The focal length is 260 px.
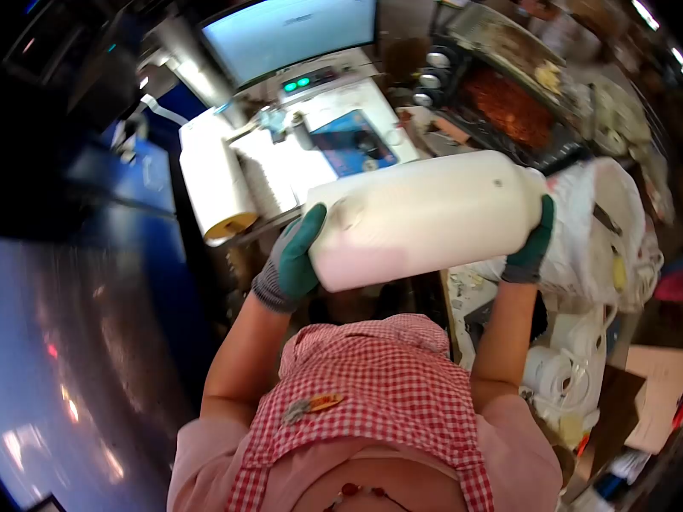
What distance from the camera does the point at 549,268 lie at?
0.49 meters

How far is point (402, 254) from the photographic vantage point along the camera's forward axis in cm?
31.7

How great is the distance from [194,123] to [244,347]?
1.01m

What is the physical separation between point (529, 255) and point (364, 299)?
1.15 m

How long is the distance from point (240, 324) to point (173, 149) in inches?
34.65

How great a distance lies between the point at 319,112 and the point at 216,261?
1172mm

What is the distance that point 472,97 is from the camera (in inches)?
24.22

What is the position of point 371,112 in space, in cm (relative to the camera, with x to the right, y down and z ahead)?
(10.7, -51.8, 84.5)

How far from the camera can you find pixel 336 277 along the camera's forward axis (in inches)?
13.44

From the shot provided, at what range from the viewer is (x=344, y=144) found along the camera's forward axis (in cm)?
85.1

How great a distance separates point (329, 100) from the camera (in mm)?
863

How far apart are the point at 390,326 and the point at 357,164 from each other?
1.798ft

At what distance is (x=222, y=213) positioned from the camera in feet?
2.04

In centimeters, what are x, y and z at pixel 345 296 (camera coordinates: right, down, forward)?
(2.0, 22.7, 145.2)

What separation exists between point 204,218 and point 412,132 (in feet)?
2.71

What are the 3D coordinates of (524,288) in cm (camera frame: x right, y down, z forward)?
(28.9, 4.8, 34.0)

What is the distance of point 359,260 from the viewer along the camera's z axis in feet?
1.06

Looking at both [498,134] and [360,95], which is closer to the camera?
[498,134]

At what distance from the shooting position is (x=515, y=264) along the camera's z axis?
0.35m
